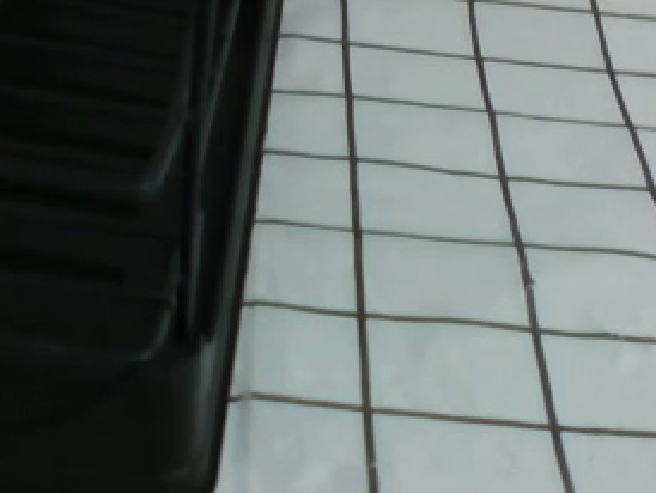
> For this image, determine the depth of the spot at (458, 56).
About 58.4 centimetres.
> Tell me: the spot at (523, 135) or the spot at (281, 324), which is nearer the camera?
The spot at (281, 324) is nearer.
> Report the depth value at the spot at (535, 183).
Around 51.4 centimetres.
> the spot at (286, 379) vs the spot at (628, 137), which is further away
My answer is the spot at (628, 137).
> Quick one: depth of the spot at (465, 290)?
45.5 centimetres, roughly.
